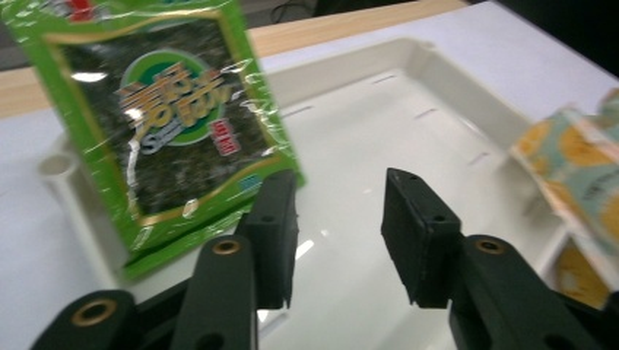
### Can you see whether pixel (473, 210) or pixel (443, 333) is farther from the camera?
pixel (473, 210)

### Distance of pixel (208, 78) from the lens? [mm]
177

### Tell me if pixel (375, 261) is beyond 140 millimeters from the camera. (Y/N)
Y

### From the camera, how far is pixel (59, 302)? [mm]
146

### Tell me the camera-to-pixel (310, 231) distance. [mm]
199

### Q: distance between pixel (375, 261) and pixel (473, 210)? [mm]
99

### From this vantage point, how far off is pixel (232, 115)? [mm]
183

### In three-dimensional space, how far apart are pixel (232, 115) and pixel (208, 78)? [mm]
25

